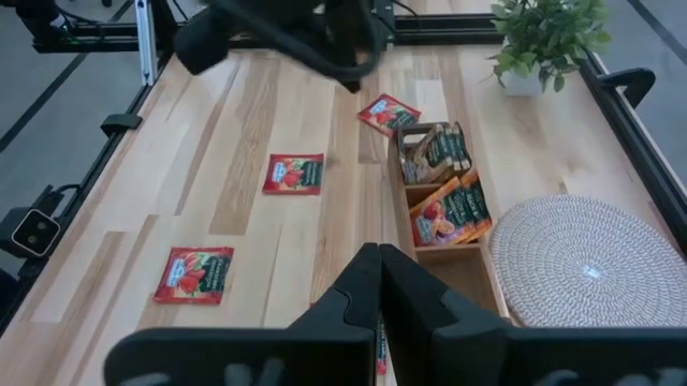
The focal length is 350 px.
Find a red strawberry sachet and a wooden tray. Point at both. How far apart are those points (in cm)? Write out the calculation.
Red strawberry sachet: at (191, 282), depth ≈ 37.8 cm
Wooden tray: at (458, 263), depth ≈ 35.9 cm
Difference across the image ≈ 28.5 cm
Depth difference = 37.8 − 35.9 = 1.9 cm
Straight-line distance = √(difference across the image² + depth difference²) = √(28.5² + 1.9²) = 28.6 cm
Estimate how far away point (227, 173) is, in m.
0.475
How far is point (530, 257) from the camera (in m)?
0.371
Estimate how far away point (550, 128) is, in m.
0.495
